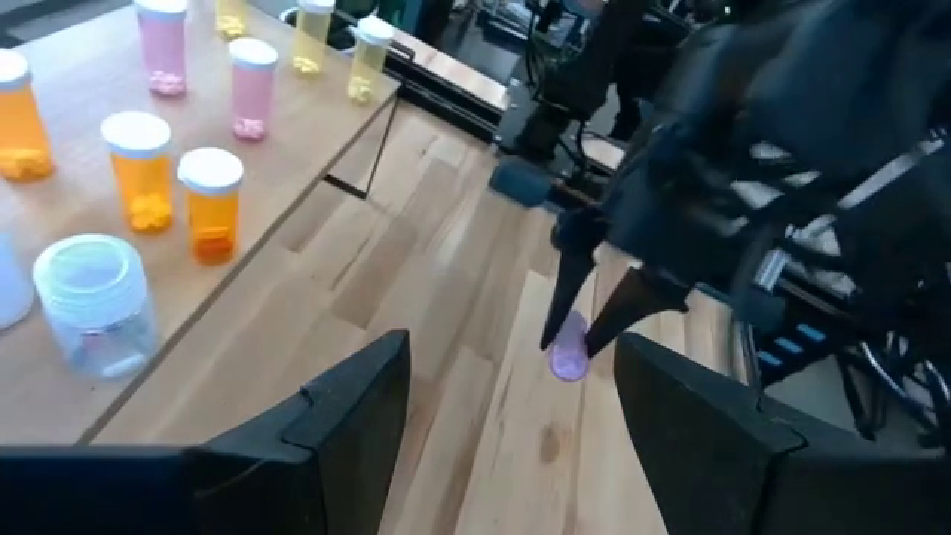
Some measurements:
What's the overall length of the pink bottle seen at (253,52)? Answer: 0.06 m.
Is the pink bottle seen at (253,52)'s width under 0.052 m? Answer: Yes.
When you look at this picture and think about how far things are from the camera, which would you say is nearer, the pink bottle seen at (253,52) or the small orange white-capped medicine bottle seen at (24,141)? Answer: The small orange white-capped medicine bottle.
